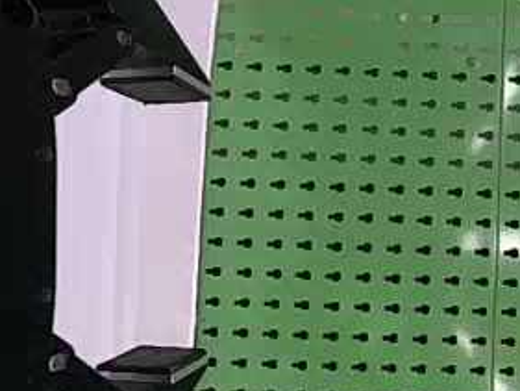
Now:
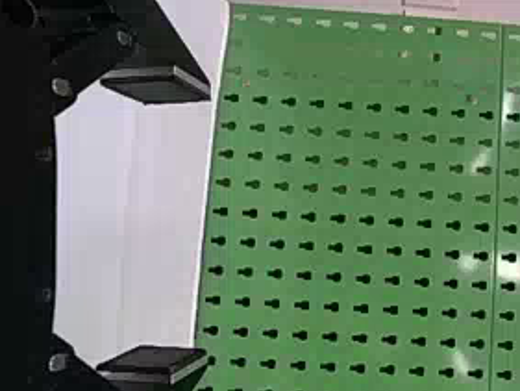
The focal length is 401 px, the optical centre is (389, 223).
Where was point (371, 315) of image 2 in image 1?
[372, 284]
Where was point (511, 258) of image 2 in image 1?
[514, 224]
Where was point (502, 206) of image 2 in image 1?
[504, 172]
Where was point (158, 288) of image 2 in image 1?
[157, 259]
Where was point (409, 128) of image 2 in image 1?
[408, 93]
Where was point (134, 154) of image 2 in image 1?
[127, 123]
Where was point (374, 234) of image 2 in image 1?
[375, 203]
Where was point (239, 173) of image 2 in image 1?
[235, 143]
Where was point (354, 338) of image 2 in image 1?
[356, 307]
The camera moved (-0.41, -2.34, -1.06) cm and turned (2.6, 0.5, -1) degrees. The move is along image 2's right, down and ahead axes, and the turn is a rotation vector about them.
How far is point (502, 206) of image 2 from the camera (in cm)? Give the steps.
Same point in image 1: (504, 172)
Lens distortion: small
With the camera's turn undone = (504, 172) rotated by (-2.6, -0.5, 1) degrees = (500, 192)
Disparity in y = 192 - 206 = -14 px
Pixels from centre = 192 - 223 = -31 px
Depth = (focal length * move down - pixels from centre * move ahead) / disparity = (401 * (-2.34) - (-31) * (-1.06)) / (-14) = (-938.34 - 32.86) / (-14) = -971.2 / (-14) = 69.4 cm
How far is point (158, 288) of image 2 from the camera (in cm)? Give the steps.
Same point in image 1: (157, 259)
Lens distortion: small
With the camera's turn undone = (157, 259) rotated by (-2.6, -0.5, 1) degrees = (150, 274)
Disparity in y = 274 - 288 = -14 px
Pixels from centre = 274 - 223 = 51 px
Depth = (focal length * move down - pixels from centre * move ahead) / disparity = (401 * (-2.34) - 51 * (-1.06)) / (-14) = (-938.34 - (-54.06)) / (-14) = -884.28 / (-14) = 63.2 cm
